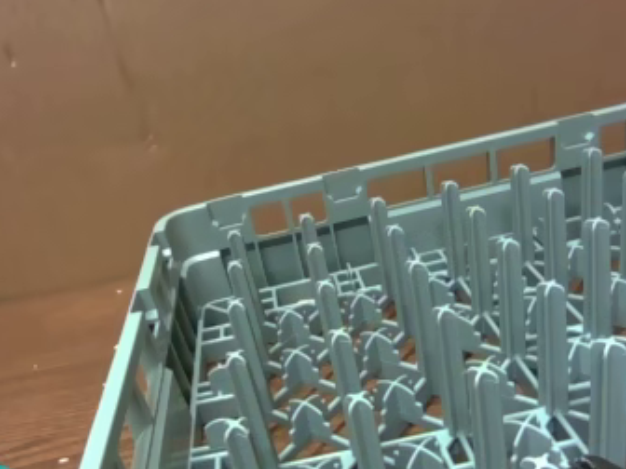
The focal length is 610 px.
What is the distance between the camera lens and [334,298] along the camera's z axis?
39.2 cm

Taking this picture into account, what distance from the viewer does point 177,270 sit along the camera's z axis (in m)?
0.461

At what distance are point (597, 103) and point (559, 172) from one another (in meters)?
0.164

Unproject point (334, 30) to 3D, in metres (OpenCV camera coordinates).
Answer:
(0.018, -0.182, 0.554)

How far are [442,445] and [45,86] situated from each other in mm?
470

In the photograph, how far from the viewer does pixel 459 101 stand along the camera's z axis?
1.917ft

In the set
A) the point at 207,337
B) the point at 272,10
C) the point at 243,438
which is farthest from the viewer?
the point at 272,10

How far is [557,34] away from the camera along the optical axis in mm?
565

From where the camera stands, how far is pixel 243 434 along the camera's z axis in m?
0.241

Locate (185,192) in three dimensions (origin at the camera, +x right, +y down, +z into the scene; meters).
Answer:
(-0.130, -0.042, 0.608)

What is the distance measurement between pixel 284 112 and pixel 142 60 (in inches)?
5.47

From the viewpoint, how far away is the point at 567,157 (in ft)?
1.540

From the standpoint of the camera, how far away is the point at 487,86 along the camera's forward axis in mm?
580

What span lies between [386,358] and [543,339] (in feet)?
0.344

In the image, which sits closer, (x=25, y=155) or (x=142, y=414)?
(x=142, y=414)

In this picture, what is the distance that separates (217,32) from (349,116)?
0.144 meters

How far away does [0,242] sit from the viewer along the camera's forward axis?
61.9 cm

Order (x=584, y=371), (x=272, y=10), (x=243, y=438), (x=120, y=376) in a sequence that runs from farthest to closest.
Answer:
1. (x=272, y=10)
2. (x=584, y=371)
3. (x=120, y=376)
4. (x=243, y=438)

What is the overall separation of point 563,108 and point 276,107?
0.271 metres

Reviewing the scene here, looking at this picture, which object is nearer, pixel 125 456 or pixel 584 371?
pixel 125 456

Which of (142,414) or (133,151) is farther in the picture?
(133,151)

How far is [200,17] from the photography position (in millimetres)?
542

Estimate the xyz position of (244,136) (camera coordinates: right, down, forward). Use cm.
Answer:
(-6.7, -9.4, 58.8)
